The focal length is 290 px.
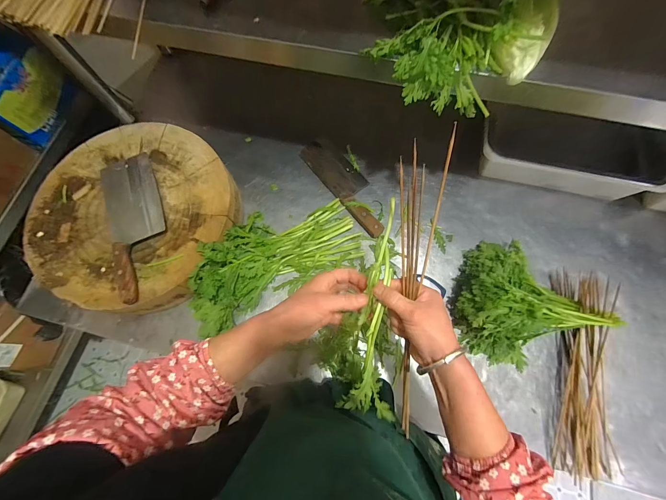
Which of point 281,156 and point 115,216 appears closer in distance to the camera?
point 115,216

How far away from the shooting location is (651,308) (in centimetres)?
57.6

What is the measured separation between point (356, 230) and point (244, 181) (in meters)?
0.295

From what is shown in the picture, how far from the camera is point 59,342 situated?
1.118 m

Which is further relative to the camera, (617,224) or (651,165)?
(617,224)

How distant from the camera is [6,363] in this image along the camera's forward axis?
100.9 centimetres

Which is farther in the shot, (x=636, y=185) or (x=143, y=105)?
(x=143, y=105)

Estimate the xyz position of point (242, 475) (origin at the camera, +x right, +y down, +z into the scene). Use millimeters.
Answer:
(-66, 164, 211)

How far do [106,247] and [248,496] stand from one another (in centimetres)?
57.5

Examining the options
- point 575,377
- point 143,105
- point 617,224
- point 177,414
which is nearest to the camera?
point 177,414

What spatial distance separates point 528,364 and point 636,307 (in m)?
0.257

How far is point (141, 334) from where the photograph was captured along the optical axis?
594 millimetres

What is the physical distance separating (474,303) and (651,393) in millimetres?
372

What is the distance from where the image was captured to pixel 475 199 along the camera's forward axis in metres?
0.659

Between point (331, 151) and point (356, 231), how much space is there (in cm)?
22.4

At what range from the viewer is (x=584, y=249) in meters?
0.628

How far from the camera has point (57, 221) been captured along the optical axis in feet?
1.940

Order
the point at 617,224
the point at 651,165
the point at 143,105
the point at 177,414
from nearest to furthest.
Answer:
the point at 177,414 < the point at 651,165 < the point at 617,224 < the point at 143,105

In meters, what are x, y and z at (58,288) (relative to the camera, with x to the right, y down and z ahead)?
(-0.515, 0.072, 0.542)

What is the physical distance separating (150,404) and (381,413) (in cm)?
27.9

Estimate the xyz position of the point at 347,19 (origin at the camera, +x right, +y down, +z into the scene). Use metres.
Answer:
(0.023, -0.363, 0.456)

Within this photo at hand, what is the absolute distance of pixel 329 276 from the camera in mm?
387

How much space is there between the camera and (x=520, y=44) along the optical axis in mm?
370
